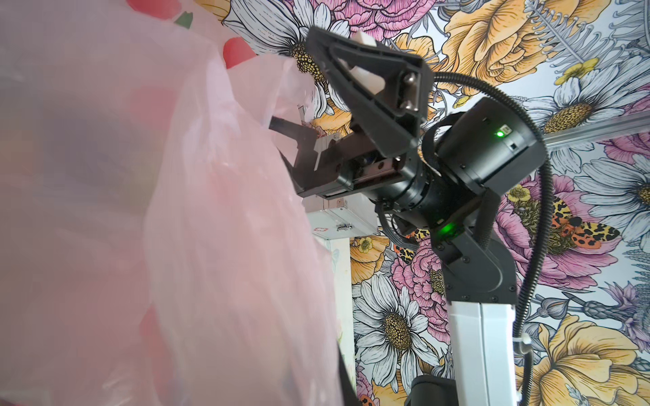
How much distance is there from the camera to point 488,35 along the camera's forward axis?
455 mm

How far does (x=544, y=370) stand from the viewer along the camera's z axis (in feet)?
1.913

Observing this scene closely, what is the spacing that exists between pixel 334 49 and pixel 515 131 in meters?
0.172

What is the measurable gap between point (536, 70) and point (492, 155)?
53.3 centimetres

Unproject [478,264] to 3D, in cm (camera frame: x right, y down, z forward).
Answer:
(15.0, 6.0, 21.1)

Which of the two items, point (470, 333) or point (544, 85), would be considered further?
point (544, 85)

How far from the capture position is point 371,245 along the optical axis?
0.903 m

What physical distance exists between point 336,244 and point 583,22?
2.347 feet

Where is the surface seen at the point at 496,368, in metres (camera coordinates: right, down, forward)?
(0.174, 0.157, 0.221)

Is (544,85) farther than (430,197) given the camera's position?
Yes

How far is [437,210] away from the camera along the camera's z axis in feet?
0.740

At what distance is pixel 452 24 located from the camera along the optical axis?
0.437 meters

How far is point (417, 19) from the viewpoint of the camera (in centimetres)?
42.8

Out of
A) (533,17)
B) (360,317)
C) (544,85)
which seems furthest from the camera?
(360,317)

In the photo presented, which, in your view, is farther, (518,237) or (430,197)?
(518,237)

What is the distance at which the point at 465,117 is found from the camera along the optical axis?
21.5 centimetres

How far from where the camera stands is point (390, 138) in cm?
14.9

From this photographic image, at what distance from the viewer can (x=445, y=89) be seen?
1.861 feet

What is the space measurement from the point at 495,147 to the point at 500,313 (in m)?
0.145

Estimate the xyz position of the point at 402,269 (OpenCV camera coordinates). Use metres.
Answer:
(0.308, 0.250, 0.819)

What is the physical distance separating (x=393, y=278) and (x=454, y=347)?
2.022 ft

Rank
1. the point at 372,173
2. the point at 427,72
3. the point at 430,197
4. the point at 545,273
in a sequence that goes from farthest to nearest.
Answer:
the point at 545,273 → the point at 430,197 → the point at 372,173 → the point at 427,72

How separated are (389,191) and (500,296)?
14.3 centimetres
